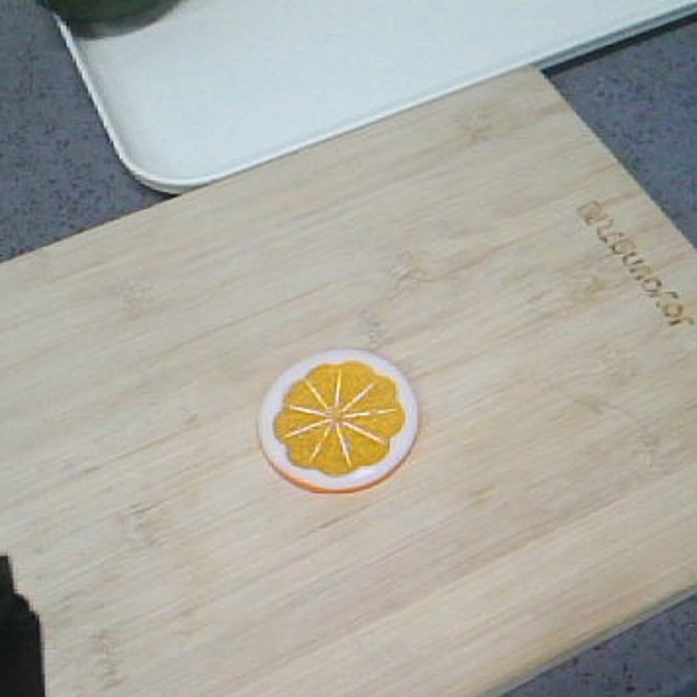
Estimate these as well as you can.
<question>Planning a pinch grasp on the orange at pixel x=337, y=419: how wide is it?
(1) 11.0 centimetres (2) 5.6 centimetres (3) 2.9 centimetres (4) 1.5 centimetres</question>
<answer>(2)</answer>
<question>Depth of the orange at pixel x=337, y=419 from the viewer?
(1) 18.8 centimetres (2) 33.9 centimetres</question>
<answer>(2)</answer>
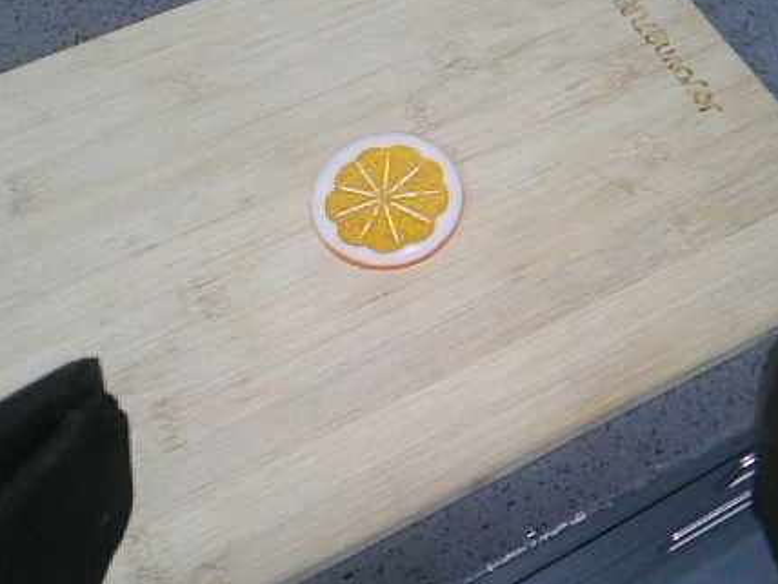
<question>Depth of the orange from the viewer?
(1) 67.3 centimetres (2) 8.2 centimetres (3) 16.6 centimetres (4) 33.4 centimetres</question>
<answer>(4)</answer>
